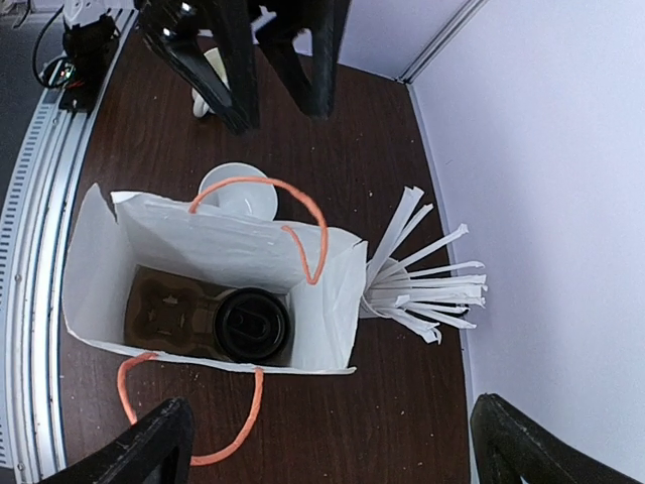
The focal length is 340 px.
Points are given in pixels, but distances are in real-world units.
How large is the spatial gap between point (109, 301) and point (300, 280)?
0.689ft

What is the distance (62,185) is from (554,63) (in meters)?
0.877

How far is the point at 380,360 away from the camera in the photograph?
21.71 inches

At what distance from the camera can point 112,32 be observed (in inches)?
16.75

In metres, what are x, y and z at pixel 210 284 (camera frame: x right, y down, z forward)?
(-0.165, 0.064, 0.461)

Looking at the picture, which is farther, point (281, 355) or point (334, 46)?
point (281, 355)

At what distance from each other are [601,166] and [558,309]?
9.73 inches

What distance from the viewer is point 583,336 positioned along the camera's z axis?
16.93 inches

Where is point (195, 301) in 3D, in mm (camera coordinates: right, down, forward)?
(-186, 87, 451)

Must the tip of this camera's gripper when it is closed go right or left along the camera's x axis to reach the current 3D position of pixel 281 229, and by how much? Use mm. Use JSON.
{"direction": "left", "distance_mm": 38}

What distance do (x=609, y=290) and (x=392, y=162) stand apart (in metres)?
0.497

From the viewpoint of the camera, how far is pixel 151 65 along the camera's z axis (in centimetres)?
55.2

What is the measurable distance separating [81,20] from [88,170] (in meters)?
0.243

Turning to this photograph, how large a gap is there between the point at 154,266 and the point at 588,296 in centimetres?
65.1

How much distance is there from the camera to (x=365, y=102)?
748 mm

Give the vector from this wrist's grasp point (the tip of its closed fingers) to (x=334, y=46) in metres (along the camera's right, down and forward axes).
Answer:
(0.002, -0.155, 0.067)

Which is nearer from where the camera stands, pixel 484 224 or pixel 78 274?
pixel 78 274

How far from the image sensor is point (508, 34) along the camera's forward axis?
575mm

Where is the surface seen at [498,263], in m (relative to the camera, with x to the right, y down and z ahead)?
(0.336, 0.047, 0.614)

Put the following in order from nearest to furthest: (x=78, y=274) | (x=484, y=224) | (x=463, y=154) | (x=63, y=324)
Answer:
1. (x=78, y=274)
2. (x=63, y=324)
3. (x=484, y=224)
4. (x=463, y=154)

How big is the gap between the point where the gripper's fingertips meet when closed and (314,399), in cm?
43.7

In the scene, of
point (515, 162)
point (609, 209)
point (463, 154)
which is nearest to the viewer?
point (609, 209)

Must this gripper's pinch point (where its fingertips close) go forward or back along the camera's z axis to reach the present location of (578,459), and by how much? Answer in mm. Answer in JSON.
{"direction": "back", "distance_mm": 42}

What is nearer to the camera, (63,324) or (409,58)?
(63,324)

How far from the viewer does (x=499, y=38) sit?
600 mm

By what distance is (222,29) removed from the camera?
0.370 feet

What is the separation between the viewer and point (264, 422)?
17.43 inches
